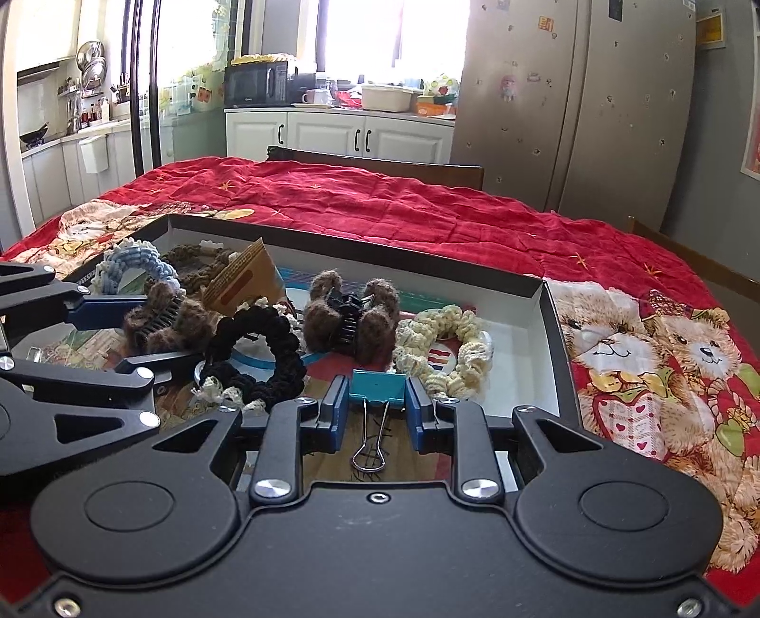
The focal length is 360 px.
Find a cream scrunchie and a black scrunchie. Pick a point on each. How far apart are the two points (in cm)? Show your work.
Cream scrunchie: pixel (415, 335), depth ≈ 19.2 cm
Black scrunchie: pixel (262, 320), depth ≈ 17.7 cm
Difference across the image ≈ 8.1 cm
Depth difference = 19.2 - 17.7 = 1.5 cm
Total distance = sqrt(difference across the image^2 + depth difference^2) = sqrt(8.1^2 + 1.5^2) = 8.2 cm
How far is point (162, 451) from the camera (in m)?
0.06
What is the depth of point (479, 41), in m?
0.97
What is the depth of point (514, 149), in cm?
114.9
